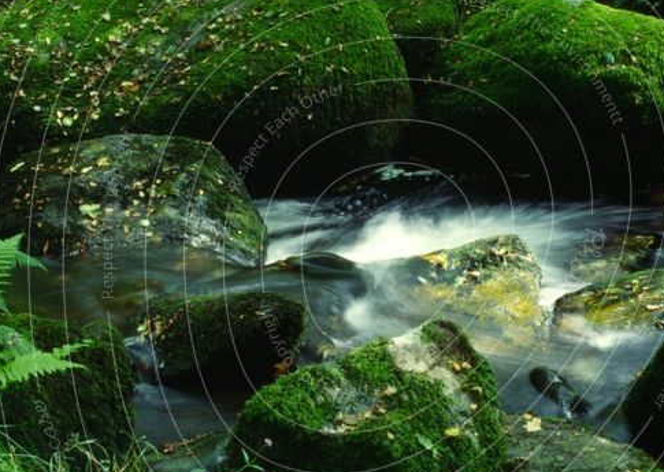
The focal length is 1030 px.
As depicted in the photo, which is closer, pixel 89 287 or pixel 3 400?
pixel 3 400

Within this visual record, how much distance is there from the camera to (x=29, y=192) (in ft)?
22.4

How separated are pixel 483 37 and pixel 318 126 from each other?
5.17 feet

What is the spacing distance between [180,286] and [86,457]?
2066 mm

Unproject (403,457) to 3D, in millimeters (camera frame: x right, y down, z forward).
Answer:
(275, 858, 3953)

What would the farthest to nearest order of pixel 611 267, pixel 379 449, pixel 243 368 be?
pixel 611 267 → pixel 243 368 → pixel 379 449

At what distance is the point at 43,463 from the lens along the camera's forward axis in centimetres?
405

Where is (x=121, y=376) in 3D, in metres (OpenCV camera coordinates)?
(-0.95, 0.64, 4.69)

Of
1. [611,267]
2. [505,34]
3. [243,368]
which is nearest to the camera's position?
[243,368]

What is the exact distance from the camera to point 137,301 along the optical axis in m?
6.12

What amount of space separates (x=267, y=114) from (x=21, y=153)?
6.10 feet

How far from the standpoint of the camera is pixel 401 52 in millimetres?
8442

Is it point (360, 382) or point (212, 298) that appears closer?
point (360, 382)

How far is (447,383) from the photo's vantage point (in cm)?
424

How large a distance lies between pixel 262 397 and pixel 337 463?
1.35 feet

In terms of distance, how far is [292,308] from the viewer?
18.2 feet

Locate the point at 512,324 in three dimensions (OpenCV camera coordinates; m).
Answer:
(1.04, 0.51, 5.88)

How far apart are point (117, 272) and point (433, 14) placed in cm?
366

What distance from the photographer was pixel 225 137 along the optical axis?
25.0 ft

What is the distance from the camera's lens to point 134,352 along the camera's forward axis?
5.64 m

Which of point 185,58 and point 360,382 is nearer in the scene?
point 360,382

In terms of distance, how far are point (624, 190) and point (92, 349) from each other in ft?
14.9

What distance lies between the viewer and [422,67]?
8404 mm
